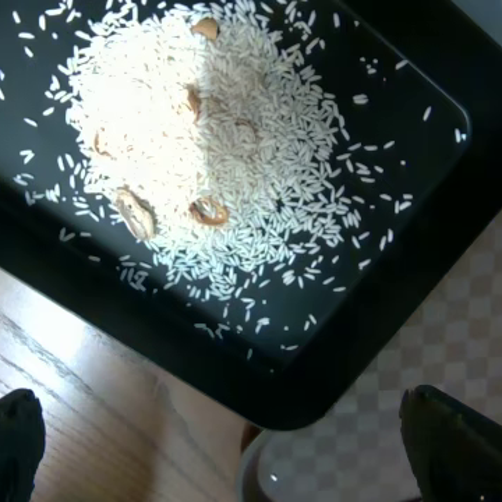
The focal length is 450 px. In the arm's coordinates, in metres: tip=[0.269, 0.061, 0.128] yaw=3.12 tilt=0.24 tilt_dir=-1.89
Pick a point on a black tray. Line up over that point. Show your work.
Black tray: pixel (279, 389)
Where the gripper would land: (199, 257)
Error right in the picture ≈ 0.042 m
Error up in the picture ≈ -0.069 m
Picture right, in the arm's axes = (cos(yaw), sin(yaw)) = (cos(3.12), sin(3.12)) = (-1.000, 0.022)
Picture up, in the arm's axes = (-sin(yaw), cos(yaw)) = (-0.022, -1.000)
Move = error right × picture right + error up × picture up = 0.042 × (-1.000, 0.022) + (-0.069) × (-0.022, -1.000) = (-0.040, 0.070) m
New position = tip + move = (0.269, 0.061) + (-0.040, 0.070) = (0.229, 0.131) m
Length of the move = √((-0.040)² + 0.070²) = 0.081 m
Lined up before moving (within 0.02 m)? 0.081 ≥ 0.02, so no
